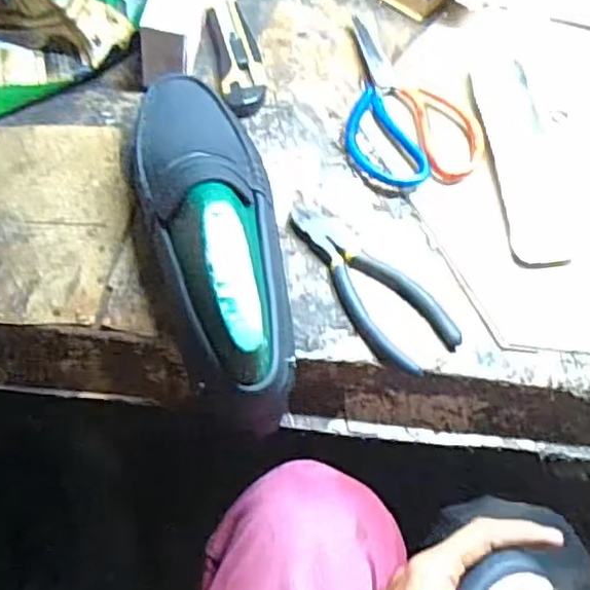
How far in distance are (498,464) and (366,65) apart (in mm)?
405

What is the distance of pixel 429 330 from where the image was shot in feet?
1.603

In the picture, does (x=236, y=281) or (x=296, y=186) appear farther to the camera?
(x=296, y=186)

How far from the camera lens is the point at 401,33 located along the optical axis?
62.5cm

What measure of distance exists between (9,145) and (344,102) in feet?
0.910

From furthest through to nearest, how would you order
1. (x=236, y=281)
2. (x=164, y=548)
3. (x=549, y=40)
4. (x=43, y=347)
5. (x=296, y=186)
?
(x=164, y=548), (x=549, y=40), (x=296, y=186), (x=43, y=347), (x=236, y=281)

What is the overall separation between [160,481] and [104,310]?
22.37 inches

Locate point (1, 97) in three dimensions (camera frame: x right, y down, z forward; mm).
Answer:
(-233, -157, 522)

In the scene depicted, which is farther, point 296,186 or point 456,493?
point 456,493

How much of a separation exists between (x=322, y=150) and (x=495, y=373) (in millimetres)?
222

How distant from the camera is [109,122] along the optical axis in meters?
0.540

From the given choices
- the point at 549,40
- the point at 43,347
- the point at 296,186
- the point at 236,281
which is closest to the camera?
the point at 236,281

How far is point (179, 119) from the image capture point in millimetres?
477

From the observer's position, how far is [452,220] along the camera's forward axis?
52.3cm

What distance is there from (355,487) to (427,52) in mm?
373

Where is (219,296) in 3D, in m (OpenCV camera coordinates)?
(-0.043, 0.001, 0.381)

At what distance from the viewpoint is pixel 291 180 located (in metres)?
0.531

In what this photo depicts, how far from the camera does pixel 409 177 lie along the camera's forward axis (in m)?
0.537

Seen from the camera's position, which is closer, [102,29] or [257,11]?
[102,29]

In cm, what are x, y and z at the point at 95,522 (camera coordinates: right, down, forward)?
(-27.1, 30.8, 90.3)

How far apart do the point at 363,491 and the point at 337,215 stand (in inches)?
8.05

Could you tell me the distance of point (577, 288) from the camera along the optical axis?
0.505 m

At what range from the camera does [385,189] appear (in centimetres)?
53.3
